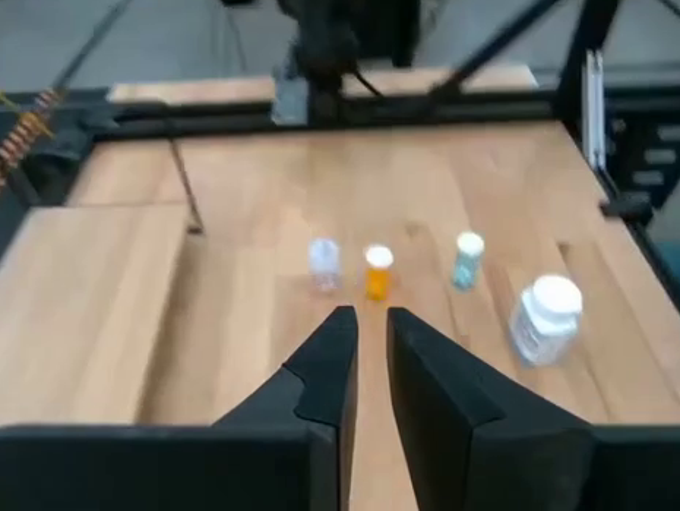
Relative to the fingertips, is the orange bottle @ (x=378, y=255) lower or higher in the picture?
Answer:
higher
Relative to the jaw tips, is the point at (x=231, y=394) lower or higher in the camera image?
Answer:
lower
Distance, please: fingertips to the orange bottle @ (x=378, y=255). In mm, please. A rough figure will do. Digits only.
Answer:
365
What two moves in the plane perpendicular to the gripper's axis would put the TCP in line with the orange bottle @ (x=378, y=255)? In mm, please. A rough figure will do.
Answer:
right: 41 / down: 109
